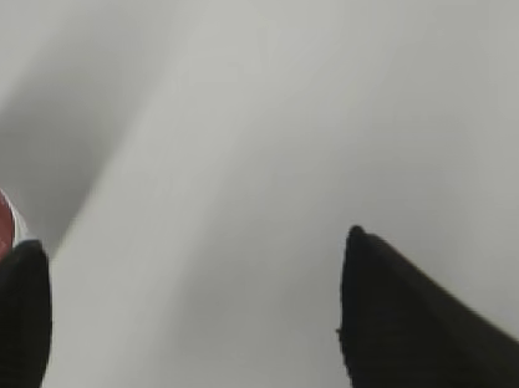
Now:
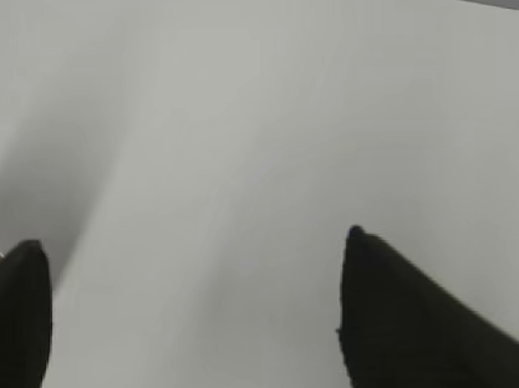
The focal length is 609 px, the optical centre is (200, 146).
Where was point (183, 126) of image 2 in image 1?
[227, 75]
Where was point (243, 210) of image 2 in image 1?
[285, 180]
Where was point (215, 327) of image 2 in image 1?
[239, 310]
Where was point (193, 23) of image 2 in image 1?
out of view
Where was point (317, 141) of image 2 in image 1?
[381, 111]
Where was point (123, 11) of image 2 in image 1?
out of view
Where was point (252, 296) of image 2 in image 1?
[285, 280]
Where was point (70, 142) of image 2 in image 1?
[95, 77]
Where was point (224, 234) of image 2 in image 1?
[261, 204]
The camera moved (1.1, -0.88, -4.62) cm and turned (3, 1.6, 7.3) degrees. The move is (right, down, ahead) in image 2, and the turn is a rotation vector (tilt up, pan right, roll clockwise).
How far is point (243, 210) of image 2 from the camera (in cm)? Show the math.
In image 1: (285, 180)
Lens distortion: small
With the camera's turn undone = (285, 180) rotated by (-3, -1.6, -7.3) degrees = (274, 202)
Shift in x = 274 - 243 = 31 px
Pixels from centre = 274 - 200 = 74 px
Depth = (focal length * move right - pixels from centre * move ahead) / shift = (609 * 1.1 - 74 * (-4.62)) / 31 = (669.9 - (-341.88)) / 31 = 1011.78 / 31 = 32.6 cm
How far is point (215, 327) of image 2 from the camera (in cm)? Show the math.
In image 1: (239, 310)
Lens distortion: small
With the camera's turn undone = (239, 310) rotated by (-3, -1.6, -7.3) degrees = (245, 339)
Shift in x = 245 - 215 = 30 px
Pixels from centre = 245 - 200 = 45 px
Depth = (focal length * move right - pixels from centre * move ahead) / shift = (609 * 1.1 - 45 * (-4.62)) / 30 = (669.9 - (-207.9)) / 30 = 877.8 / 30 = 29.3 cm
